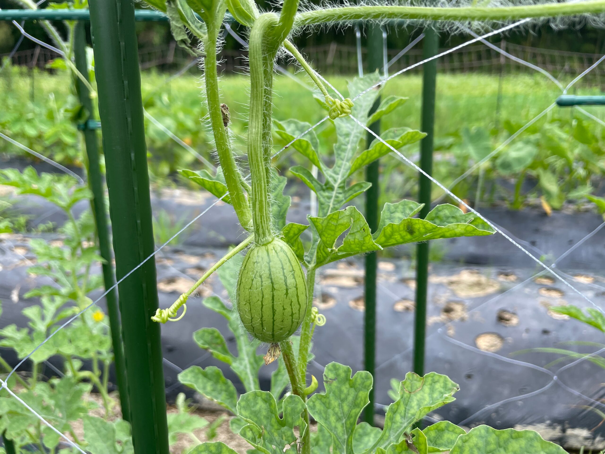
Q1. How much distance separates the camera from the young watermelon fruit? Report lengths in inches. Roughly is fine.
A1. 14 inches.

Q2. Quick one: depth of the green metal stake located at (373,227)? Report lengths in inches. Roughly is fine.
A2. 27 inches.

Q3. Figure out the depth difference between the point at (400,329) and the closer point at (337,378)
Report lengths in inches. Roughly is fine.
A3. 22 inches.

